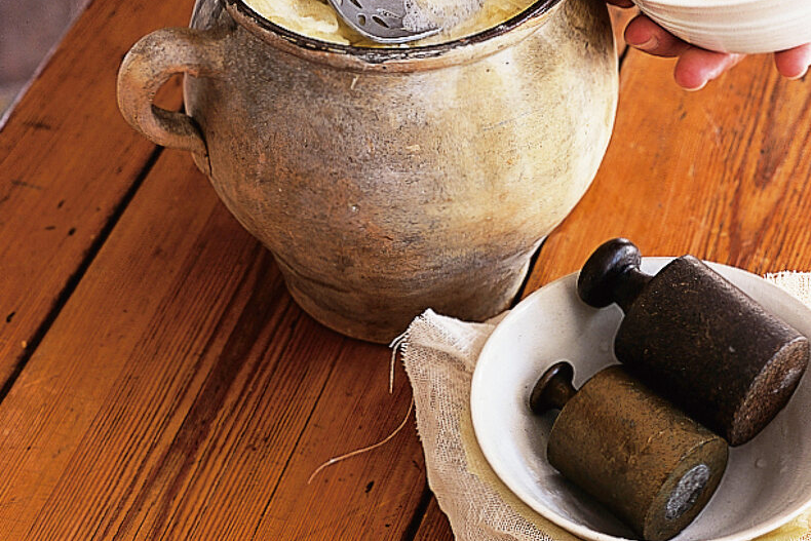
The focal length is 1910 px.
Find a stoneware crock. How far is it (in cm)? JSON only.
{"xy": [388, 120], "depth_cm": 102.3}
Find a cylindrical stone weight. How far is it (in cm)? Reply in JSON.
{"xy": [697, 340], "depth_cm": 103.0}
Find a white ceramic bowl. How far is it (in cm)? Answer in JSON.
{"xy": [748, 470], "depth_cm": 104.8}
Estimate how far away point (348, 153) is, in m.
1.028
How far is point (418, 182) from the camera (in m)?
1.032
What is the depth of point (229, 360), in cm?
114.1
